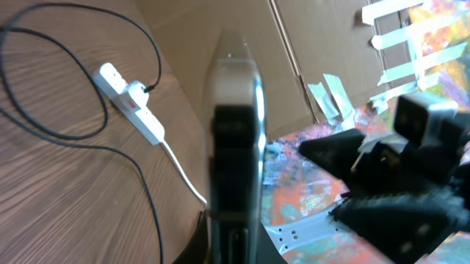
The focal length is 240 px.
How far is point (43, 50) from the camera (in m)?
0.379
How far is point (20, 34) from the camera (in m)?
0.350
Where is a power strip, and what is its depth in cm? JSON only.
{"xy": [126, 94], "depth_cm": 47.3}
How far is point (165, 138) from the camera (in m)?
0.649
